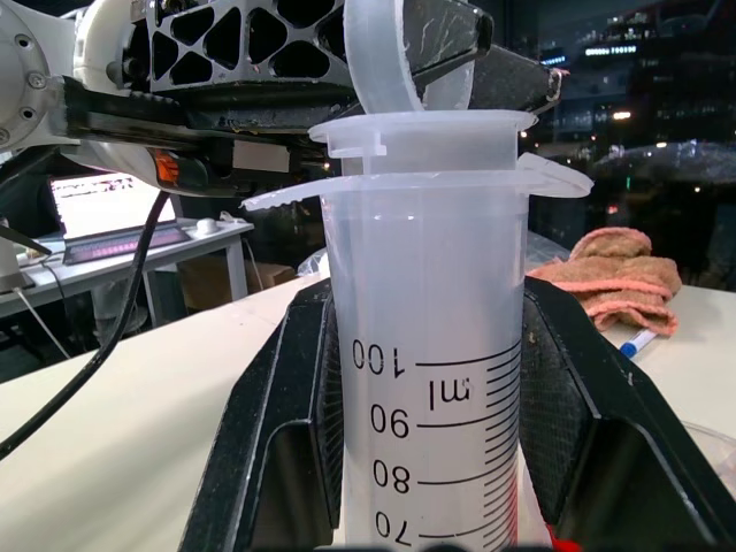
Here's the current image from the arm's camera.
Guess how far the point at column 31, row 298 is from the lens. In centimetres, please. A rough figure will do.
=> 88 centimetres
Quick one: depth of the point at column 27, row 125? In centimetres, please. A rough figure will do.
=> 16 centimetres
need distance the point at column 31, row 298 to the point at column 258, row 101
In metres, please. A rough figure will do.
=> 1.01 metres
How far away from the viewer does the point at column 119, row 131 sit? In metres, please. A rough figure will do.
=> 0.10 metres
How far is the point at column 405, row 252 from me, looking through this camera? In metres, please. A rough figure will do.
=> 0.07 metres
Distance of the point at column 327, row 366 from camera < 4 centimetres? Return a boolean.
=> false
